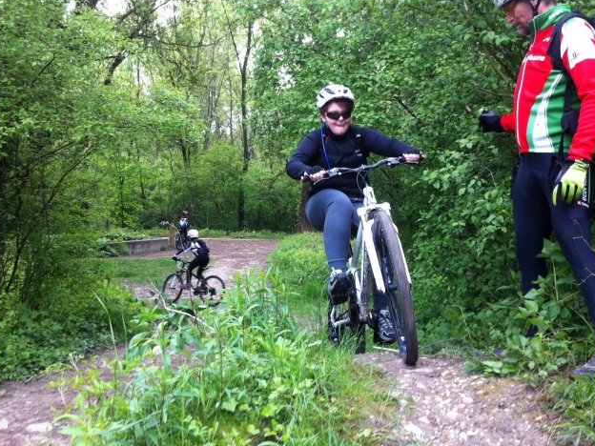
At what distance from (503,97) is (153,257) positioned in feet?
53.9

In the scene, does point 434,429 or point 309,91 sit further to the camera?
point 309,91

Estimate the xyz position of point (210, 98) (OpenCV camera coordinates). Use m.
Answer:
(-5.97, -8.56, 37.81)

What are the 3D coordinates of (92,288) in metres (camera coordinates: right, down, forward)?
(-2.74, 0.87, 7.50)

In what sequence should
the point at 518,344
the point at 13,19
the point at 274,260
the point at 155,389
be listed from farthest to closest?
the point at 274,260 > the point at 13,19 > the point at 518,344 > the point at 155,389

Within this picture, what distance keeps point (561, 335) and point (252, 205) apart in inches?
1194

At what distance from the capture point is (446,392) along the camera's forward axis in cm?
262

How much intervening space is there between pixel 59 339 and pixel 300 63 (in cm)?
583

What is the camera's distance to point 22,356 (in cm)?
589

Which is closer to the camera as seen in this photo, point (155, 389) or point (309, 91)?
point (155, 389)

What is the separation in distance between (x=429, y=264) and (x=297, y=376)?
271cm

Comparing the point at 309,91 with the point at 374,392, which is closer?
the point at 374,392

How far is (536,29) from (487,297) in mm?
1993

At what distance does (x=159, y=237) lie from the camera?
2454 centimetres

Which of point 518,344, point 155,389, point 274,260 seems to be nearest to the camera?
point 155,389

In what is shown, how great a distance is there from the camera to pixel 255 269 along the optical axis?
11.6 ft

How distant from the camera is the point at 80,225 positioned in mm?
7669

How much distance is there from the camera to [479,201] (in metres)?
3.36

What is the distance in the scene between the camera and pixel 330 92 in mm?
3691

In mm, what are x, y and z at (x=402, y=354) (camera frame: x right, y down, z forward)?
(604, 749, 3110)

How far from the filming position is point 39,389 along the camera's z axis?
5455 millimetres

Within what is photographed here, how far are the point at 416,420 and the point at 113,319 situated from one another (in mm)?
6156

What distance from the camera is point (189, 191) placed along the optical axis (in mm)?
32505
